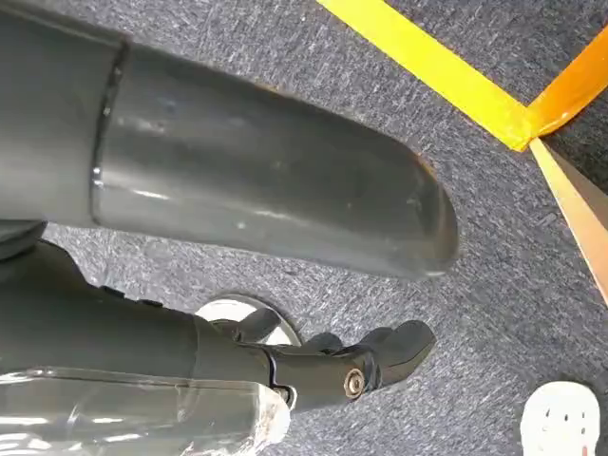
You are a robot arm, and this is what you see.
For this image, is the camera closer to pixel (x=367, y=32) or not, when compared with pixel (x=503, y=372)? Yes
Please tell me the depth of pixel (x=465, y=170) as seen from the camera. Round it. 0.69 m
Checking: how far is pixel (x=476, y=325) from my camera right now? Round it. 0.77 m
Estimate the distance that separates pixel (x=476, y=325) and pixel (x=506, y=382). Round it. 0.14 m
Check whether the distance from the camera to pixel (x=506, y=382) is below 0.41 m. No
Is it pixel (x=563, y=419) or pixel (x=386, y=424) that's closer to the camera? Pixel (x=563, y=419)
